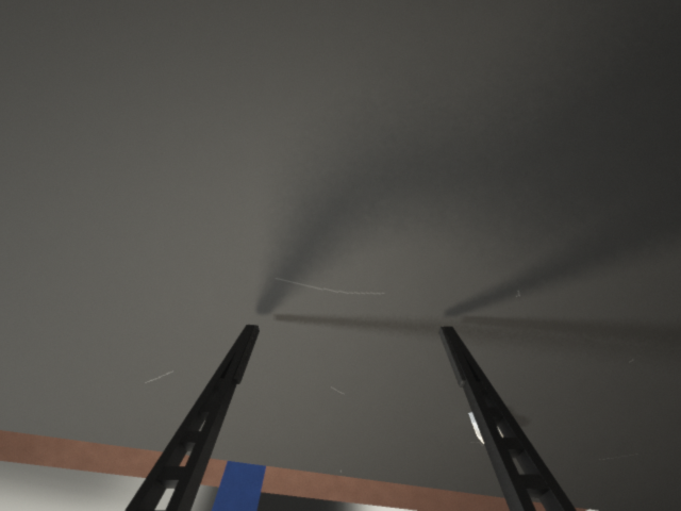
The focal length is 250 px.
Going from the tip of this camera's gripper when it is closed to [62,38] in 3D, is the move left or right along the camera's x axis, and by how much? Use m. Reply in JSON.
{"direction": "left", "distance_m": 0.081}

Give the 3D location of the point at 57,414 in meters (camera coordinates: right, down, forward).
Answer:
(-0.222, 0.125, 0.198)

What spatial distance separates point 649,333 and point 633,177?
0.099 m

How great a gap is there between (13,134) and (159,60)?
0.199 ft

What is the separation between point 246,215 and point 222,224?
1.1cm

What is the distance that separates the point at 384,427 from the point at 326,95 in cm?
22.2

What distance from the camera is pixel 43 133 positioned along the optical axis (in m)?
0.084

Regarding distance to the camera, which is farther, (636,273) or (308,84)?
(636,273)

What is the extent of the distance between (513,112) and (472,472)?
314mm

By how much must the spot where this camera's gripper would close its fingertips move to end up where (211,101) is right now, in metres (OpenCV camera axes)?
(-0.044, -0.083, -0.045)

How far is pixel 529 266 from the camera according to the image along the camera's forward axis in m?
0.109

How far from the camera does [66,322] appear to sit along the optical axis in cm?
13.6

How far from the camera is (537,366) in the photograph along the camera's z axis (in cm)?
14.8

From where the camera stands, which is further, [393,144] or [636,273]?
[636,273]

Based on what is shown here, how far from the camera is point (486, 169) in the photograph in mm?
87

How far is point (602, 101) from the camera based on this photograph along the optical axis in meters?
0.075

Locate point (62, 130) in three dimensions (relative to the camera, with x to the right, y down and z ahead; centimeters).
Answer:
(-9.2, -4.1, 8.3)

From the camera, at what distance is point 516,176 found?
88mm

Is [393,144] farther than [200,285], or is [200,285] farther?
[200,285]

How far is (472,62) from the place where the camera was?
7.1cm

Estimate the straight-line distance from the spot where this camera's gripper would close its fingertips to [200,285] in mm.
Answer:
73

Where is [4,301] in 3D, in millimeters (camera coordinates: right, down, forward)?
(-172, 24, 129)

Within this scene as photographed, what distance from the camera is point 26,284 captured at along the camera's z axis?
0.400ft

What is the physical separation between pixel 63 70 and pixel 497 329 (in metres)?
0.196
